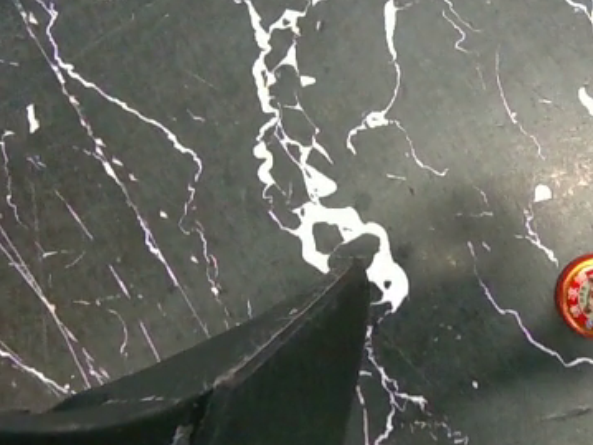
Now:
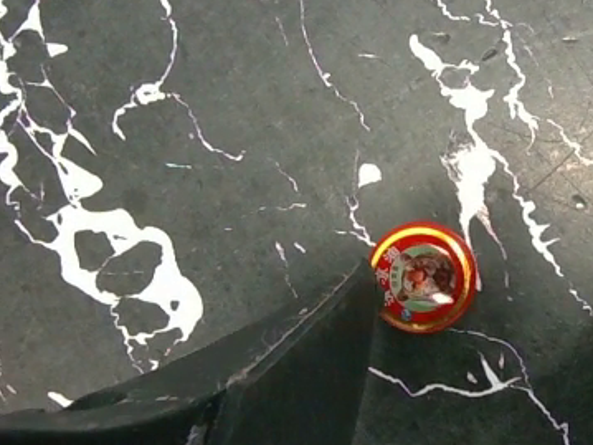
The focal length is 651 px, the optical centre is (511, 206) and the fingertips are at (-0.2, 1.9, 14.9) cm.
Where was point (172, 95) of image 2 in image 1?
[394, 121]
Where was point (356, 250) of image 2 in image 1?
[529, 251]
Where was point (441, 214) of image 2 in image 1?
out of view
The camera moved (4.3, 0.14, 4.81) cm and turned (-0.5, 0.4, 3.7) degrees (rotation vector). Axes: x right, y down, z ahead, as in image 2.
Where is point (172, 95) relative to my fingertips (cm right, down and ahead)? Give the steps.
Same point in image 1: (394, 121)
Lens distortion: small
Without the rotation = (394, 121) rotated by (0.5, -0.4, -3.7) degrees = (384, 123)
Parallax in x = 384 − 172 = 212 px
Pixels from centre = 384 − 511 = -127 px
Depth = (focal length × move right − pixels from centre × move ahead) / parallax = (651 × 4.3 − (-127) × 4.81) / 212 = (2799.3 − (-610.87)) / 212 = 3410.17 / 212 = 16.1 cm
Right of the camera = (x − centre x) × depth / focal length = (172 − 511) × 16.1 / 651 = -8.4 cm
Down from the camera = (y − centre y) × depth / focal length = (95 − 206) × 16.1 / 651 = -2.7 cm
From the fingertips = (right, down, depth) − fingertips = (-8.4, -2.7, 16.1) − (-0.2, 1.9, 14.9) = (-8.2, -4.6, 1.2) cm
Between the fingers? no
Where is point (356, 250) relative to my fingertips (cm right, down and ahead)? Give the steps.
Same point in image 1: (529, 251)
Lens distortion: small
Without the rotation = (529, 251) rotated by (0.5, -0.4, -3.7) degrees = (527, 244)
Parallax in x = 527 − 356 = 171 px
Pixels from centre = 527 − 511 = 16 px
Depth = (focal length × move right − pixels from centre × move ahead) / parallax = (651 × 4.3 − 16 × 4.81) / 171 = (2799.3 − 76.96) / 171 = 2722.34 / 171 = 15.9 cm
Right of the camera = (x − centre x) × depth / focal length = (356 − 511) × 15.9 / 651 = -3.8 cm
Down from the camera = (y − centre y) × depth / focal length = (250 − 206) × 15.9 / 651 = 1.1 cm
From the fingertips = (right, down, depth) − fingertips = (-3.8, 1.1, 15.9) − (-0.2, 1.9, 14.9) = (-3.6, -0.8, 1.0) cm
Between the fingers? maybe
